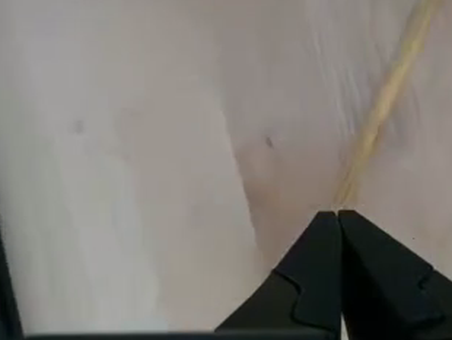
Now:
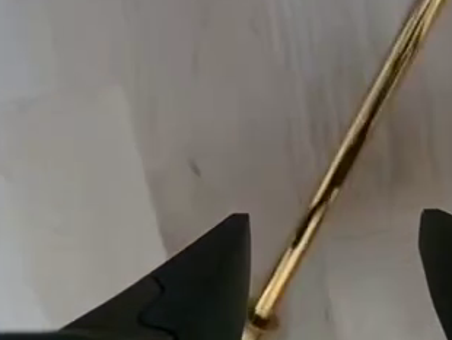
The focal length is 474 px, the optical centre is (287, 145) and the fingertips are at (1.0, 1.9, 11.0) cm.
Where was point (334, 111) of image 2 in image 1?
[359, 98]
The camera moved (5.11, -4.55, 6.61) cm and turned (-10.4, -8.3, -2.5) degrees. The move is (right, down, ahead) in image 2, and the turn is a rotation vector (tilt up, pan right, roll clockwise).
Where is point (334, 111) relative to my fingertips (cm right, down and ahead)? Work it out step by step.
In image 1: (359, 98)
Lens distortion: small
Corrected for the turn = (359, 98) rotated by (10.4, 8.3, 2.5) degrees = (440, 10)
Parallax in x = 440 - 334 = 106 px
Pixels from centre = 440 - 287 = 153 px
Depth = (focal length * move right - pixels from centre * move ahead) / parallax = (474 * 5.11 - 153 * 6.61) / 106 = (2422.14 - 1011.33) / 106 = 1410.81 / 106 = 13.3 cm
Right of the camera = (x - centre x) * depth / focal length = (334 - 287) * 13.3 / 474 = 1.3 cm
Down from the camera = (y - centre y) * depth / focal length = (111 - 145) * 13.3 / 474 = -1.0 cm
From the fingertips = (right, down, depth) - fingertips = (1.3, -1.0, 13.3) - (1.0, 1.9, 11.0) = (0.3, -2.9, 2.3) cm
Is that point where the fingertips would close? no
